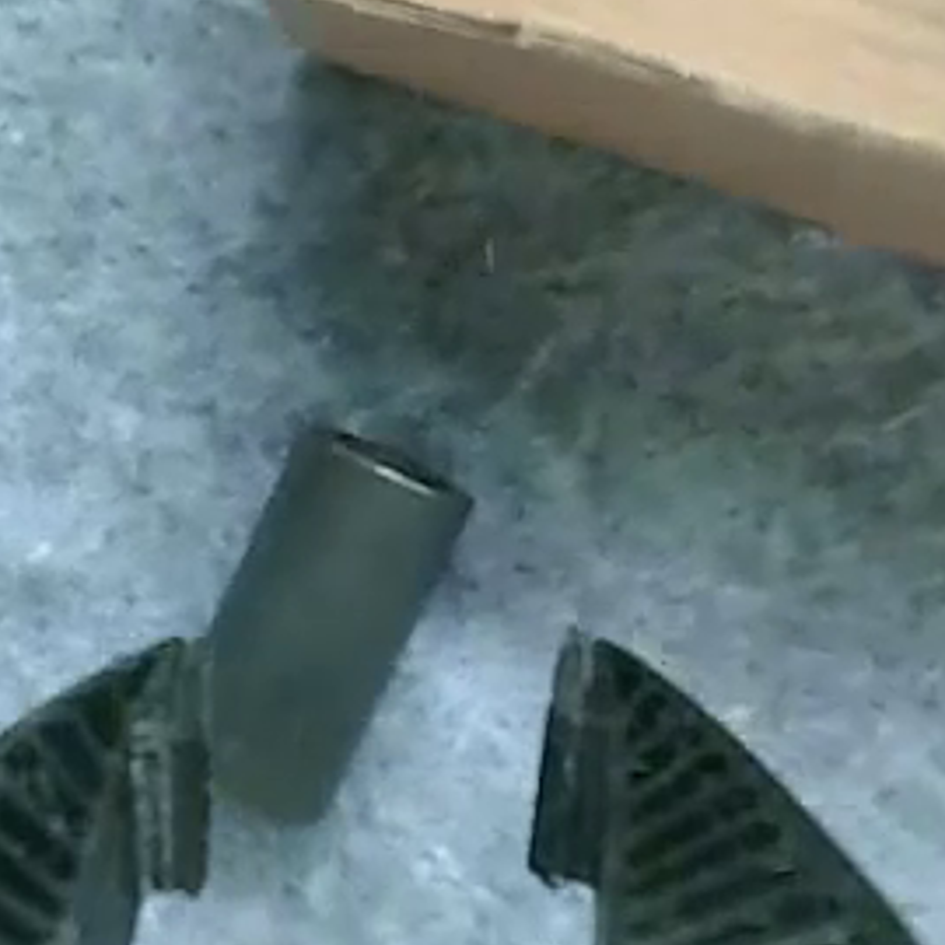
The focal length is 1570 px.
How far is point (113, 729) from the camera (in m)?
0.114
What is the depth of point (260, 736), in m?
0.146
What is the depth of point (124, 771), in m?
0.113
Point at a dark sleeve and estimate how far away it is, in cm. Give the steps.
Location: (330, 617)
Opposite edges: (236, 799), (395, 452)
Span in the image = sqrt((395 - 236)^2 + (799 - 452)^2) = 382 px
True span ≈ 3.6 cm
Depth = focal length * true span / span in the image = 1570 * 3.6 / 382 = 14.8 cm
